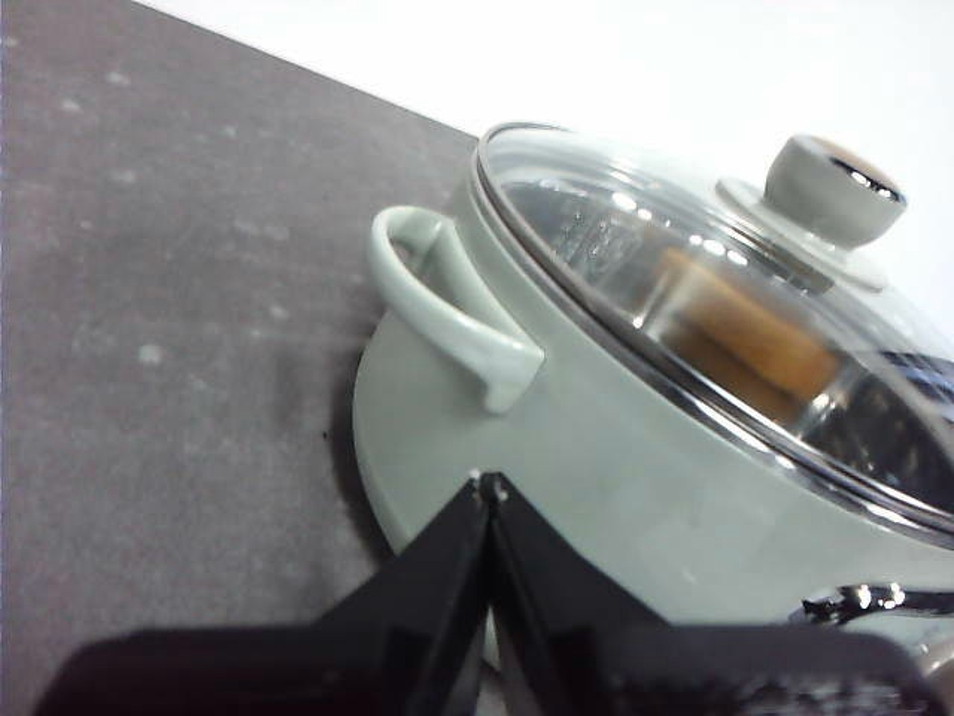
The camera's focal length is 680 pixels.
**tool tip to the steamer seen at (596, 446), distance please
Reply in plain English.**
Straight-line range from the fingertips to the steamer seen at (596, 446): 0.059 meters.

